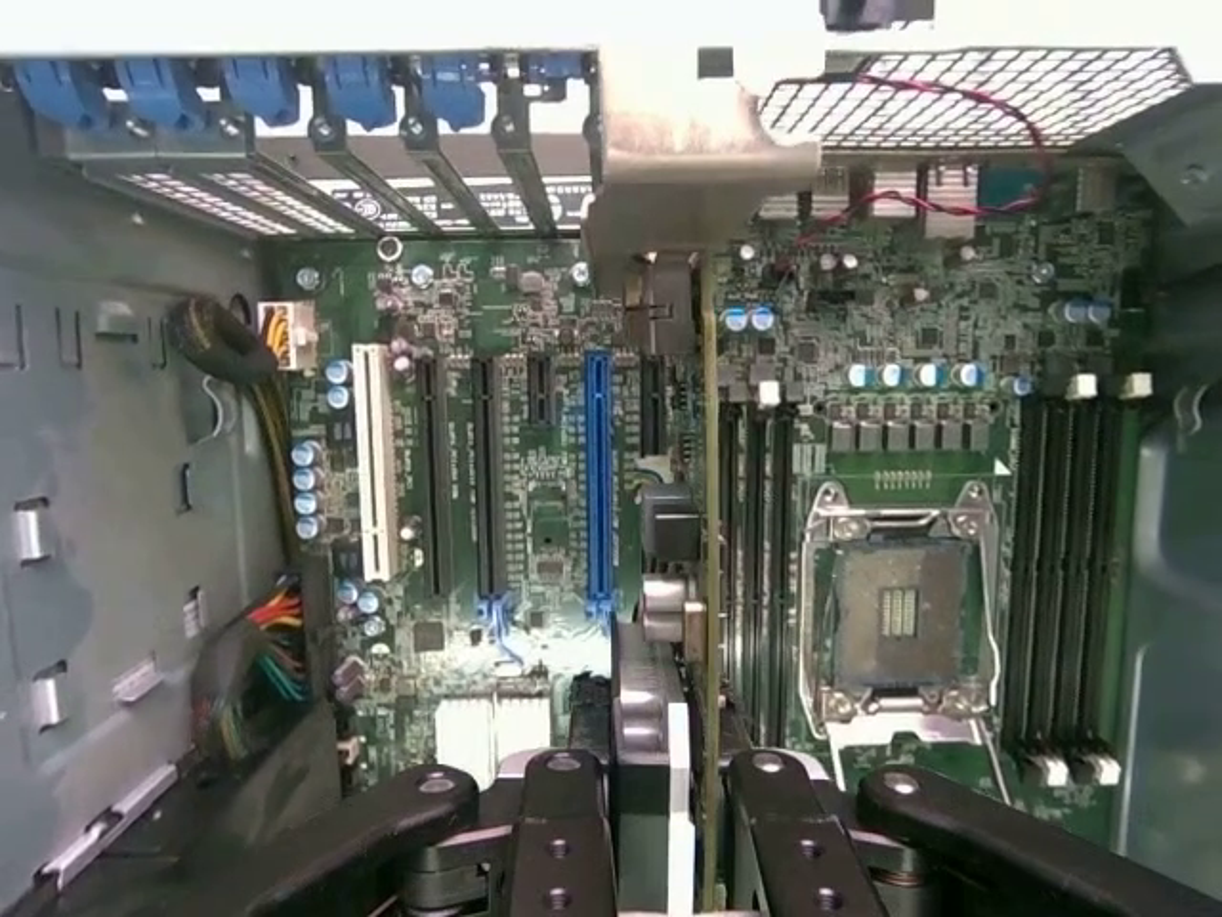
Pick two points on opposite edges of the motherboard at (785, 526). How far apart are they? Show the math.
Physical span ≈ 31.4 cm
Opposite edges: (298, 526), (1125, 526)
Span in pixels = 1125 - 298 = 827 px
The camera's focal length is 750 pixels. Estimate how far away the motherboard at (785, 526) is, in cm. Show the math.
Distance = focal length * physical span / span in pixels = 750 * 31.4 / 827 = 28.5 cm
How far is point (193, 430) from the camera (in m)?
0.229
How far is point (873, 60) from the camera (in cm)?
13.4
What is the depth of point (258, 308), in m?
0.252
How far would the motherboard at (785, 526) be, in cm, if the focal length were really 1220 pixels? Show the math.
Distance = focal length * physical span / span in pixels = 1220 * 31.4 / 827 = 46.3 cm
